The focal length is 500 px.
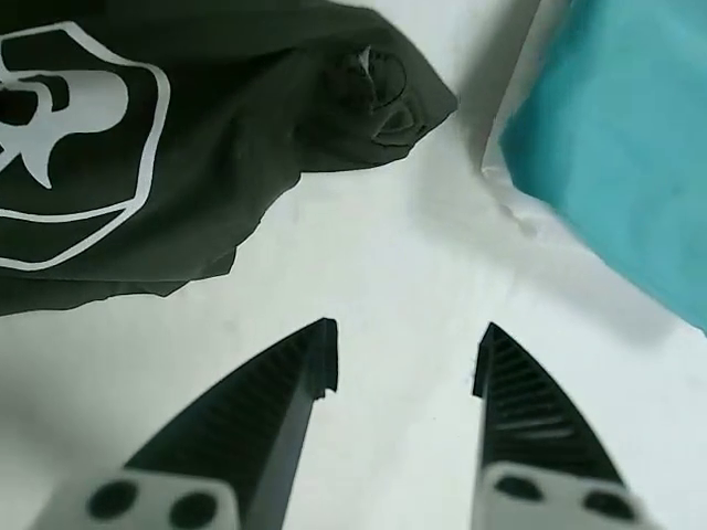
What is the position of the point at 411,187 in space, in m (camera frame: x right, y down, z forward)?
(0.022, -0.037, 0.234)

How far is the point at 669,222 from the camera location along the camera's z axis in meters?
0.206

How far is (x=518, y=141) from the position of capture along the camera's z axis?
19.5 cm

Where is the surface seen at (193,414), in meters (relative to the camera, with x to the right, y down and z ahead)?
(-0.033, 0.028, 0.095)

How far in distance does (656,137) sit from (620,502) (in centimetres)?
17.2

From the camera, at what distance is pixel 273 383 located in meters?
0.107

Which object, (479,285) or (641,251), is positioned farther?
(479,285)

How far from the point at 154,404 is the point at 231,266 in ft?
0.257

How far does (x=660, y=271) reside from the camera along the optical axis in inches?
8.16

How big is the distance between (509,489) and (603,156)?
15.8 centimetres

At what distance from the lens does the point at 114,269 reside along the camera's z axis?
21.1 cm

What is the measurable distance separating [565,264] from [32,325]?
25.5cm

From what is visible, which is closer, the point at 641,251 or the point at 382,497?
the point at 641,251

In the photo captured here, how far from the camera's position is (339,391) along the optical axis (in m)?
0.250

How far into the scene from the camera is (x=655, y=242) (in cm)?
20.5

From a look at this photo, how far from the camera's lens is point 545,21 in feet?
0.715

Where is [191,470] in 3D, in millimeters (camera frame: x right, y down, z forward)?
(-28, 33, 81)

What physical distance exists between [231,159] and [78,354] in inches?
4.72

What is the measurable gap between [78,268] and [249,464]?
6.39 inches

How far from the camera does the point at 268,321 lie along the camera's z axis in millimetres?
240

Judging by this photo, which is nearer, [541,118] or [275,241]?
[541,118]
